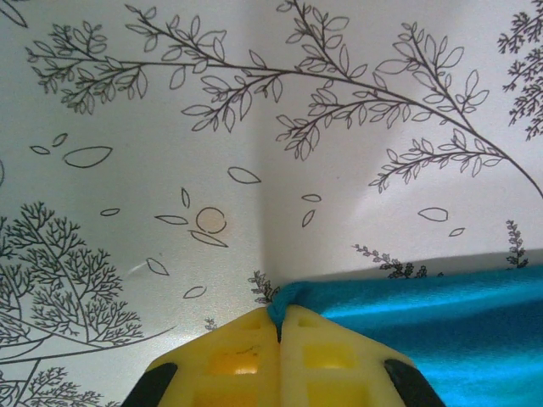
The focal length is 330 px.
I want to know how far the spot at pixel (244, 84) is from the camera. It's roughly 7.3 cm from the lens.
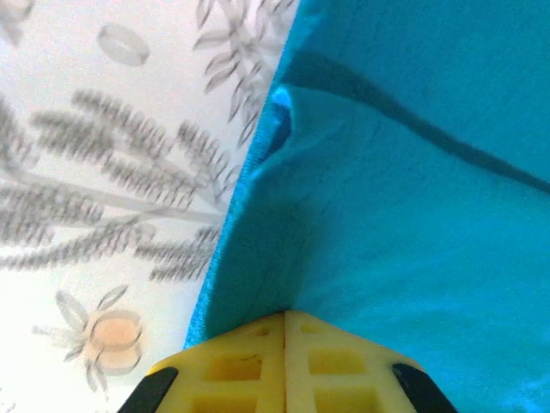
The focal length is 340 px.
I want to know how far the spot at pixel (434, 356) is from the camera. It's roughly 12.0 cm from the lens.
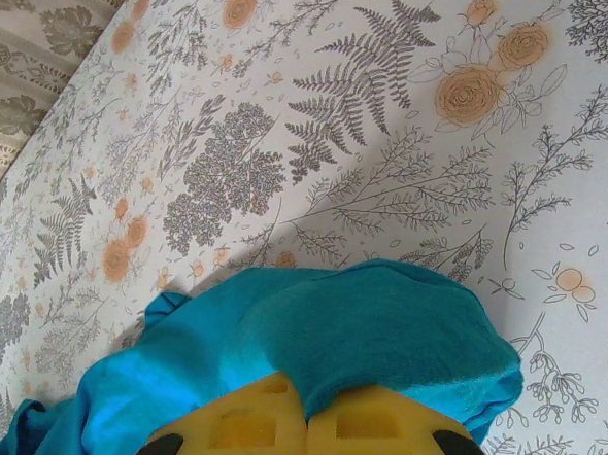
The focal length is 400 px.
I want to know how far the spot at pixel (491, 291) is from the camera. It's roughly 23.7 cm from the lens.
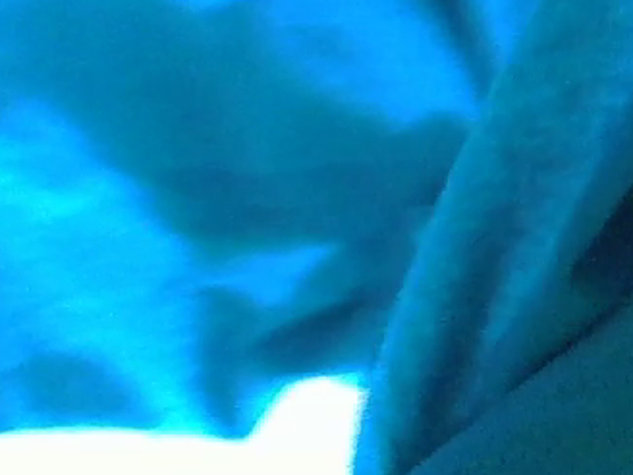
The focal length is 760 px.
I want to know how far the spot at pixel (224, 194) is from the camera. It's roughly 14.9 cm from the lens.
